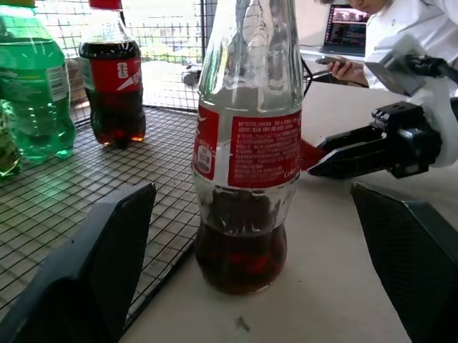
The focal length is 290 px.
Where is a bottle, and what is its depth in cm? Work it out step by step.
Position in the image: (245, 158)
Edges: (194, 144), (298, 148)
Apparent size = sqrt((298 - 194)**2 + (148 - 144)**2) = 104 px
Physical size ~ 4.9 cm
Depth = focal length * physical size / apparent size = 290 * 4.9 / 104 = 13.7 cm
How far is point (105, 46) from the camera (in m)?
0.272
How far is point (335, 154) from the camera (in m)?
0.250
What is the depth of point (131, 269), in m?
0.078
